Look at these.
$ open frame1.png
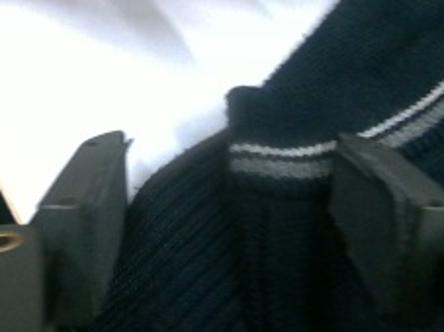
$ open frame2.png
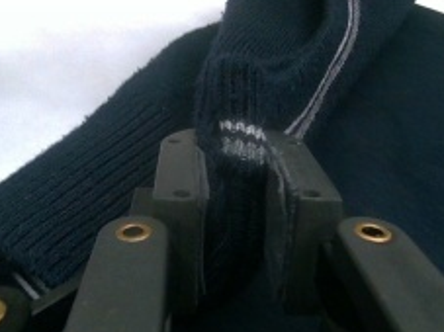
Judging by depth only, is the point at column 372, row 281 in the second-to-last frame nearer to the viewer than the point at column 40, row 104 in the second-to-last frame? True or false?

true

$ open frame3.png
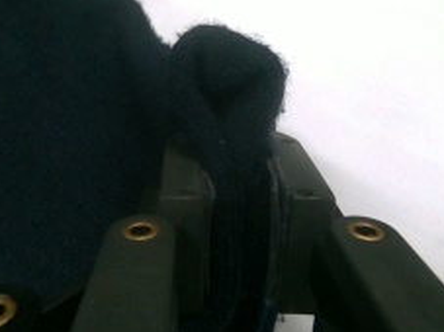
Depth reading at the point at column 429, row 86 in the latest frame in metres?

0.166 metres

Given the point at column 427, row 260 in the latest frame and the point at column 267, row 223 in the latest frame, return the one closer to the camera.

the point at column 267, row 223 in the latest frame

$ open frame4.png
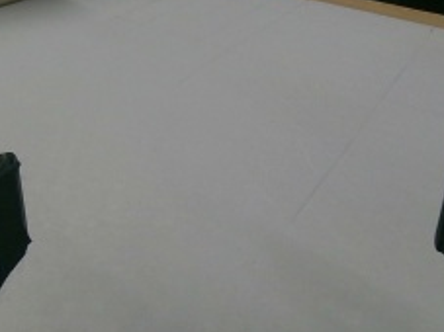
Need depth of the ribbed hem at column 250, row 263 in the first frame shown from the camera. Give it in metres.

0.097 metres

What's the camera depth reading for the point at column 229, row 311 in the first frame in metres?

0.093 metres

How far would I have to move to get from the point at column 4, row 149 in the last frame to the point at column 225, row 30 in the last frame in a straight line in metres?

0.213 metres

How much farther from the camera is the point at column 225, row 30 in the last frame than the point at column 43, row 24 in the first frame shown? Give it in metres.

0.234 metres

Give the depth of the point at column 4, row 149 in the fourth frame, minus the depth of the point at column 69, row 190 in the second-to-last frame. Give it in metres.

0.111 metres

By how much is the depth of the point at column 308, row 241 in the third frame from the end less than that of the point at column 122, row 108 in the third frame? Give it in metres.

0.055 metres

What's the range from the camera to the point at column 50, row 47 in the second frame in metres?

0.248 metres

